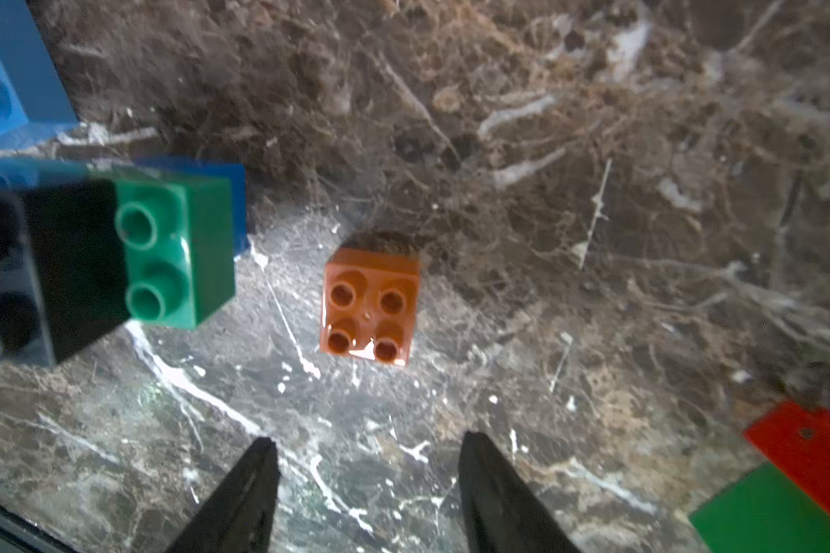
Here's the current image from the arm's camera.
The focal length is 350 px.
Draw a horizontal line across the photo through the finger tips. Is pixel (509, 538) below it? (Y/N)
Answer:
Y
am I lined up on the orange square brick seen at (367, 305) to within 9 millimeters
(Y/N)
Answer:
N
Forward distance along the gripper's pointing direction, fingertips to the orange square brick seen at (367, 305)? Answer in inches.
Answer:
1.4 inches
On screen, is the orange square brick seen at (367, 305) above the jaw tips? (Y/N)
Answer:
Y
